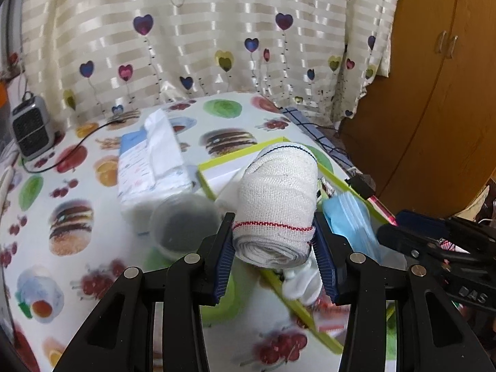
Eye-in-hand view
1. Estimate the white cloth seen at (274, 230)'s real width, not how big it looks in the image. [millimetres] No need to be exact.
around 41 mm
